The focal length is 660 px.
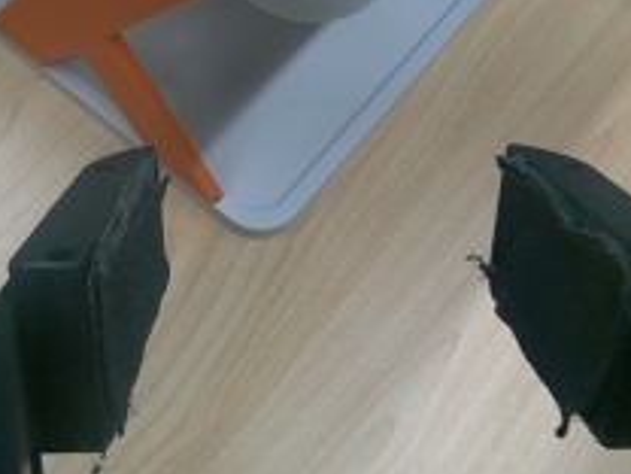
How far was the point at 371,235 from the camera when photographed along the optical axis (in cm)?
31.4

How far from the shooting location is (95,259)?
0.255 feet

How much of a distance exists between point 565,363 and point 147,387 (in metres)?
0.218

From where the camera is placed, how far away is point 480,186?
0.331 meters

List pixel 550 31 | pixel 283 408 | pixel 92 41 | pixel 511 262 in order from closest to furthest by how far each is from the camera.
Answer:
pixel 511 262, pixel 92 41, pixel 283 408, pixel 550 31

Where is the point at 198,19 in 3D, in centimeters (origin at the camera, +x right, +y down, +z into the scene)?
(-6.0, -11.2, 33.2)

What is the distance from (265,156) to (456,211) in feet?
0.317

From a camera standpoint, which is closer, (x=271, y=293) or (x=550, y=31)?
(x=271, y=293)

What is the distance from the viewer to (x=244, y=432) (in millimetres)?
277

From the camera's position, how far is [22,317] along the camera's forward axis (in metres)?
0.077

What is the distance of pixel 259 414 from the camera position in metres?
0.281

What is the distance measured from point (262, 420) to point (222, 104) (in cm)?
14.9

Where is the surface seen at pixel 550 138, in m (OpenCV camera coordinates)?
(0.122, -0.051, 0.346)

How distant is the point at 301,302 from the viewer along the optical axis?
299 mm

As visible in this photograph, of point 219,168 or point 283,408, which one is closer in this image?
point 283,408

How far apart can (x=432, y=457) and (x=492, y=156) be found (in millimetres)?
149

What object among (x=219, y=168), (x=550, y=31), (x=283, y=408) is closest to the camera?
(x=283, y=408)

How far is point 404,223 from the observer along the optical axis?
0.318 metres

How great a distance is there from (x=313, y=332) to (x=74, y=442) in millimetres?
215

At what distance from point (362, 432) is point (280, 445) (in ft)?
0.116

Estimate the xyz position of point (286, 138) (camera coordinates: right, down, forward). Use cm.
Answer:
(-1.4, -4.8, 31.8)

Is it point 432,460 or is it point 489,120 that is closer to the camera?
point 432,460

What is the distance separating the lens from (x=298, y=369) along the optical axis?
11.38 inches
